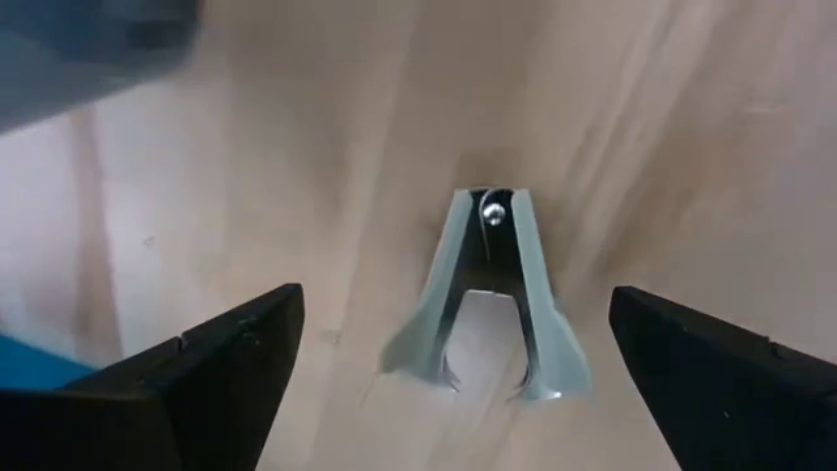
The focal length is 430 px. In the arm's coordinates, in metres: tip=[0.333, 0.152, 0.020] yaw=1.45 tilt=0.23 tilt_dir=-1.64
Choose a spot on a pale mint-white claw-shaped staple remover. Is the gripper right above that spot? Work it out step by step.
Pale mint-white claw-shaped staple remover: pixel (489, 253)
Going straight down, the gripper lands at: (460, 312)
Offset right in the picture ~ 0.006 m
Offset up in the picture ~ 0.016 m
Picture right, in the arm's axes = (cos(yaw), sin(yaw)) = (cos(1.45), sin(1.45)) = (0.121, 0.993)
Picture up, in the arm's axes = (-sin(yaw), cos(yaw)) = (-0.993, 0.121)
Move = offset right * picture right + offset up * picture up = 0.006 * (0.121, 0.993) + 0.016 * (-0.993, 0.121) = (-0.015, 0.008) m
New position = tip + move = (0.333, 0.152) + (-0.015, 0.008) = (0.318, 0.160) m
Distance to move = sqrt((-0.015)**2 + 0.008**2) = 0.017 m
Lined up (within 0.02 m)? 0.017 < 0.02, so yes
